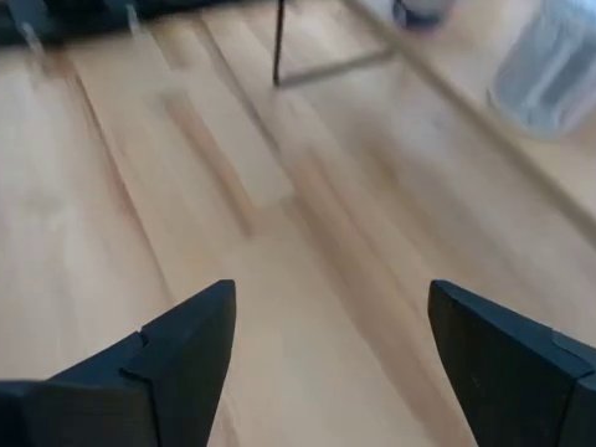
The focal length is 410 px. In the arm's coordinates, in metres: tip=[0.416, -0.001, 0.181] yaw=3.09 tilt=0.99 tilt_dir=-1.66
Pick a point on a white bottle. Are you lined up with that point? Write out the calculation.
White bottle: at (587, 37)
Where the gripper would land if it went straight down: (295, 423)
Offset right in the picture: about 0.113 m
Offset up in the picture: about 0.118 m
Picture right, in the arm's axes = (cos(yaw), sin(yaw)) = (cos(3.09), sin(3.09)) = (-0.999, 0.052)
Picture up, in the arm's axes = (-sin(yaw), cos(yaw)) = (-0.052, -0.999)
Move = offset right * picture right + offset up * picture up = 0.113 * (-0.999, 0.052) + 0.118 * (-0.052, -0.999) = (-0.119, -0.112) m
Target = tip + move = (0.416, -0.001) + (-0.119, -0.112) = (0.297, -0.113) m
Distance to move = sqrt((-0.119)^2 + (-0.112)^2) = 0.163 m
Lined up (within 0.02 m)? 0.163 >= 0.02, so no
